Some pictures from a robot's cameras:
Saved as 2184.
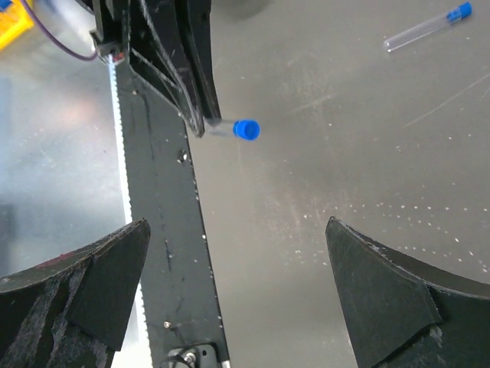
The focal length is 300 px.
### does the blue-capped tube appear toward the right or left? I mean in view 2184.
Right.

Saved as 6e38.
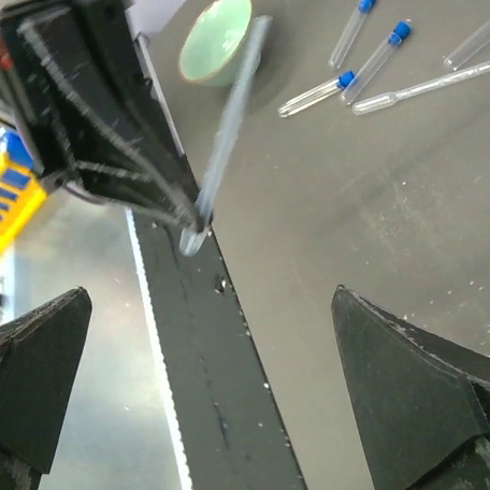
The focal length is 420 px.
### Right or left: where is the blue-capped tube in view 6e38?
Right.

